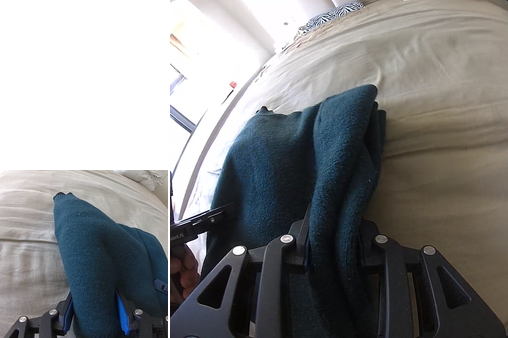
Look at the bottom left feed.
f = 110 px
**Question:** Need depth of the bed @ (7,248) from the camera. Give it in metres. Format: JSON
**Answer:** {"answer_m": 0.125}

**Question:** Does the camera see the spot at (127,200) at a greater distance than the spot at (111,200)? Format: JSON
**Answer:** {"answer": true}

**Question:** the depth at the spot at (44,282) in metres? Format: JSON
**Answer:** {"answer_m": 0.121}

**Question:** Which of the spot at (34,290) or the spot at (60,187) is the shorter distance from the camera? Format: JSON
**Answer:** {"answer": "spot at (34,290)"}

